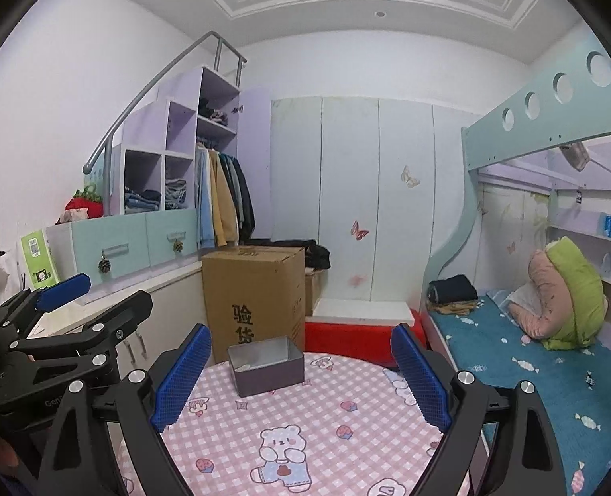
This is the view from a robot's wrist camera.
Please tell me whether point (427, 394) or point (483, 369) is farther from the camera.
point (483, 369)
Length of the straight line joining point (295, 141) and point (483, 369), in inches? Just the number.
70.2
What's the z-distance of point (295, 141) from the camera, in inches? Just the number.
65.4
How far from the camera would you say point (109, 261) is, in inches? Just the number.
28.2
Tell me the distance between the camera and point (187, 330). Use inches. Just the number.
41.3
Work out how far point (304, 209) is from the camera's viewpoint. Use inches. Just the number.
68.2
